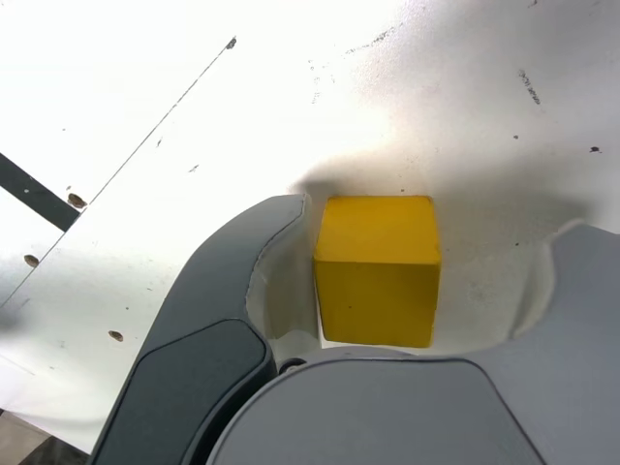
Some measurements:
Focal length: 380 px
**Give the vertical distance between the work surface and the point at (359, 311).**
Its height is 0.043 m.

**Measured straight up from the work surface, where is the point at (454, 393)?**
It's 0.098 m up.

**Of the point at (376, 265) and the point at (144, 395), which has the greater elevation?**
It's the point at (144, 395).

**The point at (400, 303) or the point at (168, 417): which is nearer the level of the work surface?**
It's the point at (400, 303).

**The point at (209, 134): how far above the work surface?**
It's 0.000 m up.

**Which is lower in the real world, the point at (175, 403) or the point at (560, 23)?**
It's the point at (560, 23).

